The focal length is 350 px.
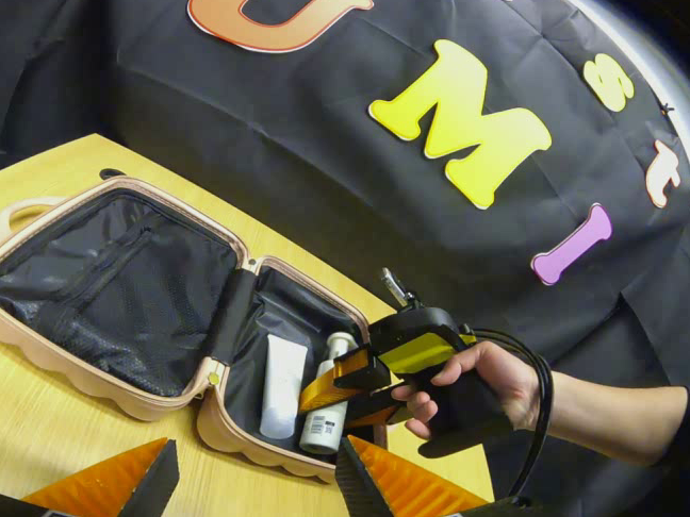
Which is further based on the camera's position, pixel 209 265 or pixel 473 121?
pixel 473 121

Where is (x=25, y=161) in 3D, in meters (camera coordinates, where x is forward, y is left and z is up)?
(0.304, 0.439, 0.191)

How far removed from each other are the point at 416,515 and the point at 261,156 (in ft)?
2.056

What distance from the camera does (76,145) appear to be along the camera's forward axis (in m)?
0.427

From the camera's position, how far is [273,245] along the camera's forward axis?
64.1 centimetres

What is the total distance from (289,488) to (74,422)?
220 millimetres

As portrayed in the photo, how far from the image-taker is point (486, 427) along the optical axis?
0.221 metres

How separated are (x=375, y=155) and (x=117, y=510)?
65.8 cm

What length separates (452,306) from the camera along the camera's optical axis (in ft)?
2.848

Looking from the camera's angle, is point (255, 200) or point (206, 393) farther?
point (255, 200)

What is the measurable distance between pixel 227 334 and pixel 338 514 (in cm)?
26.2

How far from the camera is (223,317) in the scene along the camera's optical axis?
29.7 centimetres

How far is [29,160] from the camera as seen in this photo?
0.312 metres

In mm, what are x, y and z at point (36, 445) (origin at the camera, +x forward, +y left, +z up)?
(122, 206, -142)

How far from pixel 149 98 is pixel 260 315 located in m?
0.489

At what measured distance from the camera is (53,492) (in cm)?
4.9

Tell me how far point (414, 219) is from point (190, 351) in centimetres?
56.7

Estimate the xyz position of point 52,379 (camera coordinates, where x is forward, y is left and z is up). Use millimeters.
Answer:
(171, 222, -101)

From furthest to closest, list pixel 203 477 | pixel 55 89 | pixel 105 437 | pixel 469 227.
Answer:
pixel 469 227 > pixel 55 89 > pixel 203 477 > pixel 105 437

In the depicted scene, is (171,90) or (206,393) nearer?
(206,393)

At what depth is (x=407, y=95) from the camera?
561 millimetres

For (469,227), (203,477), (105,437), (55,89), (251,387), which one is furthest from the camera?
(469,227)

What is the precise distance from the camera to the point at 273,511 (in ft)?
0.736
